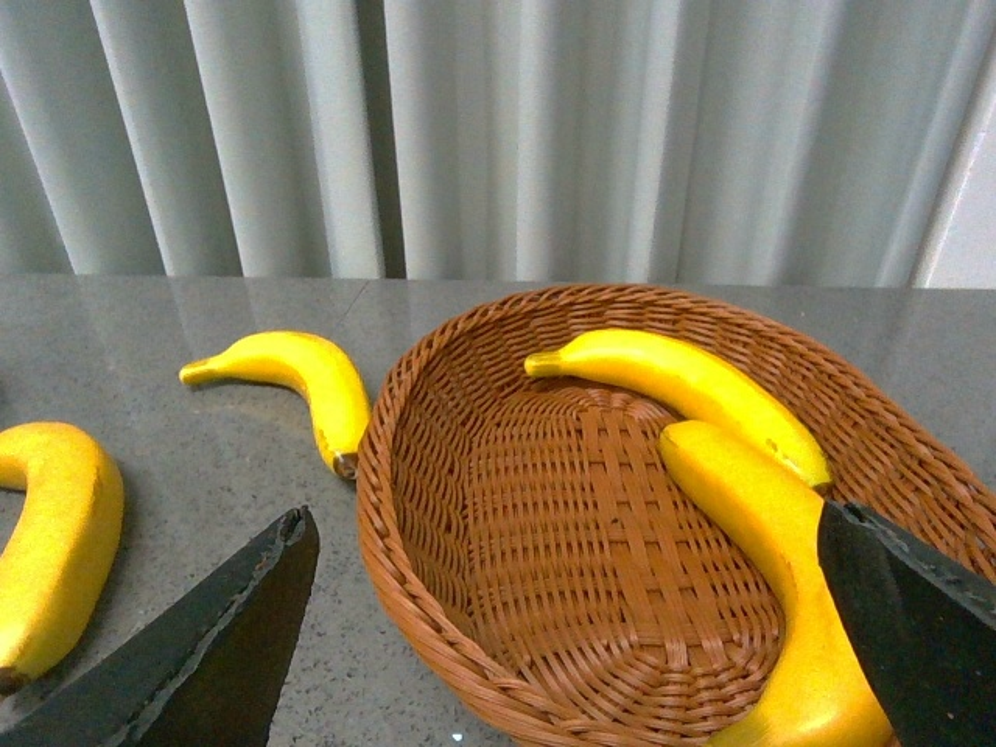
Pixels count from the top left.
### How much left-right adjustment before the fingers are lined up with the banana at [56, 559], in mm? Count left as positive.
195

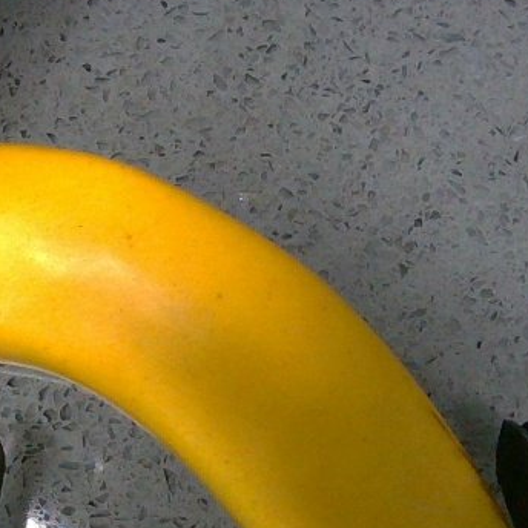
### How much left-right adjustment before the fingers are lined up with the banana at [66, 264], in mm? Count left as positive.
24

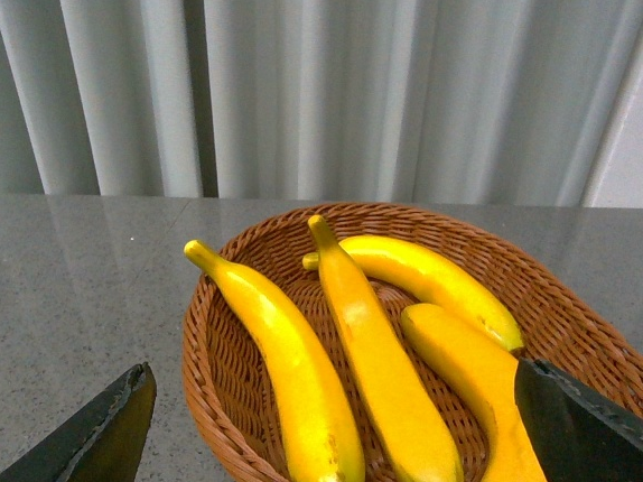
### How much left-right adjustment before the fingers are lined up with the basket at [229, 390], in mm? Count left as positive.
42

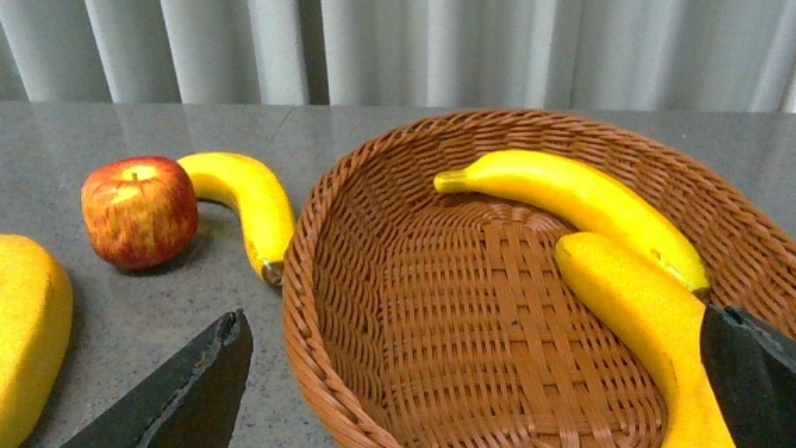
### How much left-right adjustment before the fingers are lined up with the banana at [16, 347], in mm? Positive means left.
198

